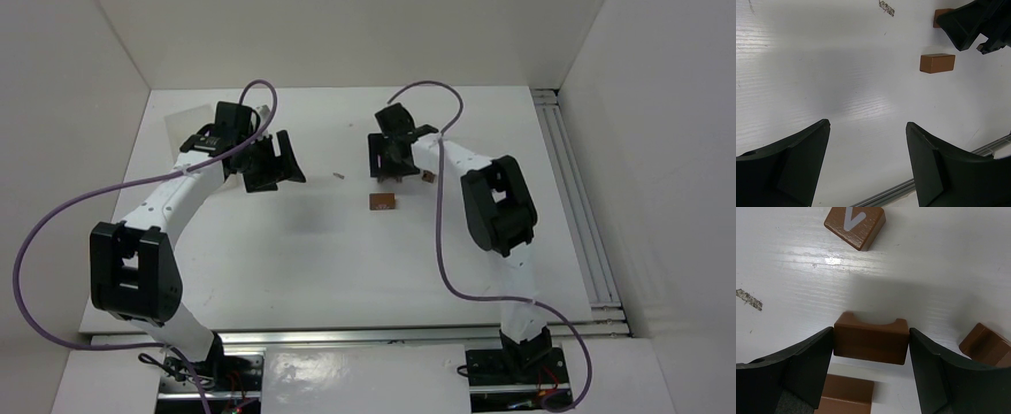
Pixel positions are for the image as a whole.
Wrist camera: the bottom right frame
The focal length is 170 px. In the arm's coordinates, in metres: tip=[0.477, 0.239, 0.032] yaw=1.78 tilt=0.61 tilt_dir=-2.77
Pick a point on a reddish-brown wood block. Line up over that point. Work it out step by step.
Reddish-brown wood block: at (870, 344)
Where the gripper would land: (870, 330)
Gap right in the picture ≈ 0.003 m
Gap up in the picture ≈ -0.005 m
Picture right, in the arm's axes = (cos(yaw), sin(yaw)) = (cos(1.78), sin(1.78)) = (-0.208, 0.978)
Picture up, in the arm's axes = (-sin(yaw), cos(yaw)) = (-0.978, -0.208)
Move = gap right × picture right + gap up × picture up = 0.003 × (-0.208, 0.978) + (-0.005) × (-0.978, -0.208) = (0.004, 0.004) m
New position = tip + move = (0.477, 0.239) + (0.004, 0.004) = (0.481, 0.243) m
Distance to move = √(0.004² + 0.004²) = 0.006 m
Lined up already (within 0.02 m)? 0.006 < 0.02, so yes
